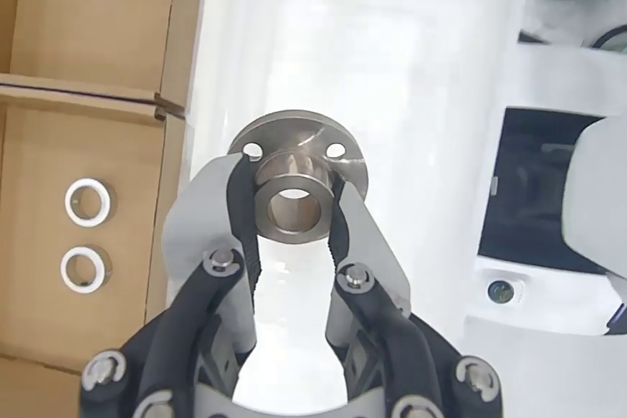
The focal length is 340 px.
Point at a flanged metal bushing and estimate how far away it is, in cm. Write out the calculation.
Pixel: (301, 152)
Opposite edges: (255, 191), (361, 152)
Size in pixels = sqrt((361 - 255)^2 + (191 - 152)^2) = 113 px
True size: about 4.1 cm
Distance = focal length * true size / size in pixels = 340 * 4.1 / 113 = 12.3 cm
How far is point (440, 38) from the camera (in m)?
0.33
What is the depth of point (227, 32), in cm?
33.9
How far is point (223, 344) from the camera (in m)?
0.09
